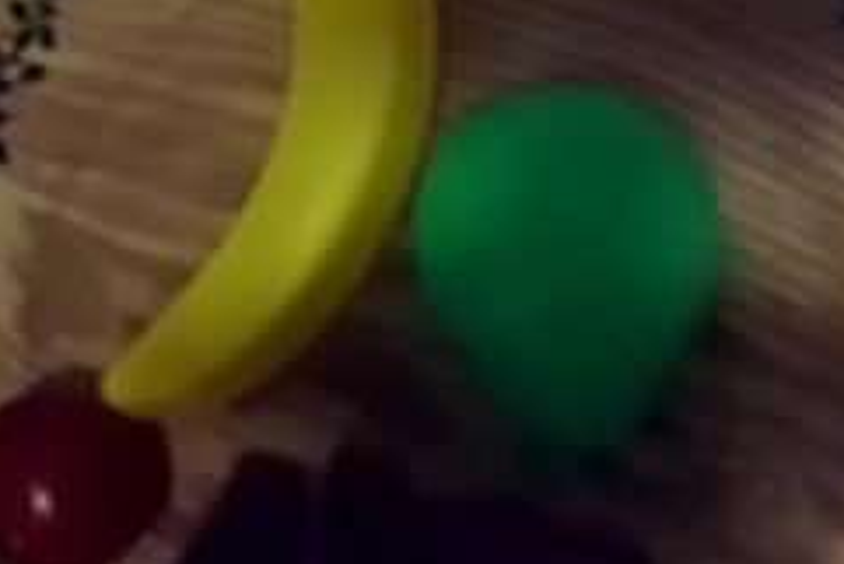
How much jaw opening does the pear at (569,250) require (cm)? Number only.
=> 6.5
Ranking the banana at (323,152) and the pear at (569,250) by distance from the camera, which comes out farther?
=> banana
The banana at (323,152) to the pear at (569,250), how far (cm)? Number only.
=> 6.6
